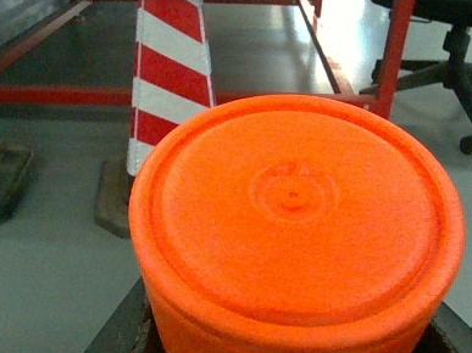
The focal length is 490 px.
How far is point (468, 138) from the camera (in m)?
1.387
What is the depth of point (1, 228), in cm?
105.7
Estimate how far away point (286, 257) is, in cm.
6.3
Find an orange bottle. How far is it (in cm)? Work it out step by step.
Location: (299, 270)
Opposite edges: (143, 279), (454, 279)
Size in the image = 454 - 143 = 311 px
Physical size: about 4.0 cm
Depth = focal length * physical size / size in the image = 490 * 4.0 / 311 = 6.3 cm
